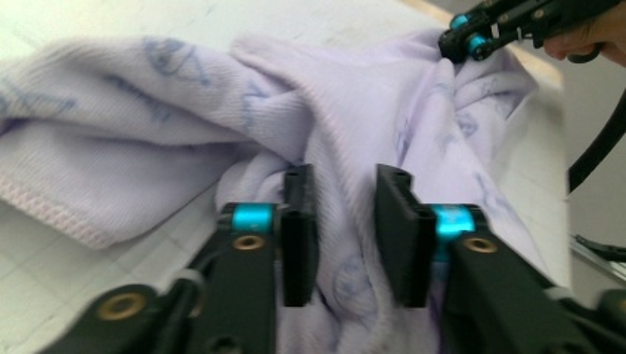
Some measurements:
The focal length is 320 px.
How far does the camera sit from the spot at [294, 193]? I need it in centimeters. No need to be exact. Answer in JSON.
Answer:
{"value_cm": 9}
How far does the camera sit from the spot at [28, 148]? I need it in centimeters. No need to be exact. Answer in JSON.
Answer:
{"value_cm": 10}
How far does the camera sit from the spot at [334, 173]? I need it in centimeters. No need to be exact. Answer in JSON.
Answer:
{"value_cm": 11}
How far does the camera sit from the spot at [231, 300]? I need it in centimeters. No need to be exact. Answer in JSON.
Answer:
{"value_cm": 5}
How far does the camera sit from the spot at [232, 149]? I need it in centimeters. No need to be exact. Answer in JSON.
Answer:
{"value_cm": 15}
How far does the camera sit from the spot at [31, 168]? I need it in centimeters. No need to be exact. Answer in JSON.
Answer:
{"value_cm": 10}
